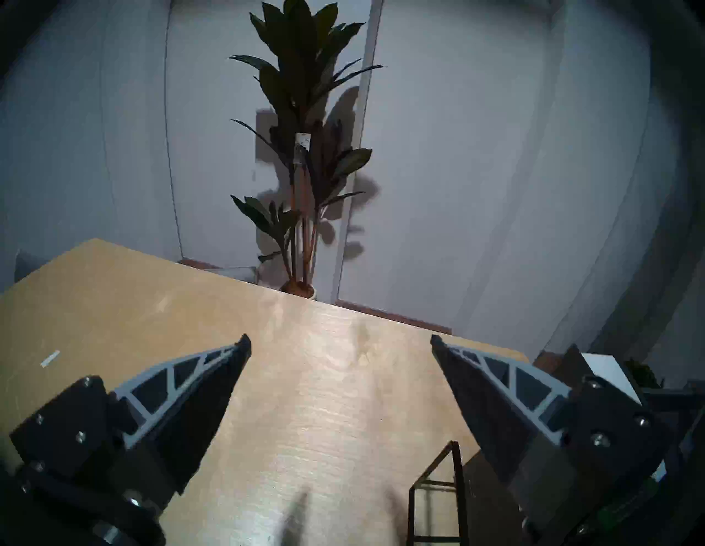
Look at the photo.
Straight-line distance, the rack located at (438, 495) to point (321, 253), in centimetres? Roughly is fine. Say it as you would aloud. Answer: One hundred thirty centimetres.
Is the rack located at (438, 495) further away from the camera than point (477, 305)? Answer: Nope.
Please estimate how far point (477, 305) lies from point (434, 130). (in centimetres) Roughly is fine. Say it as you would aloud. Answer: Ninety-three centimetres.
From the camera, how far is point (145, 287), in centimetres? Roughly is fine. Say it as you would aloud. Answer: Fifty-five centimetres.
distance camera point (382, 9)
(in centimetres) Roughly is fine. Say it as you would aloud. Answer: One hundred four centimetres.
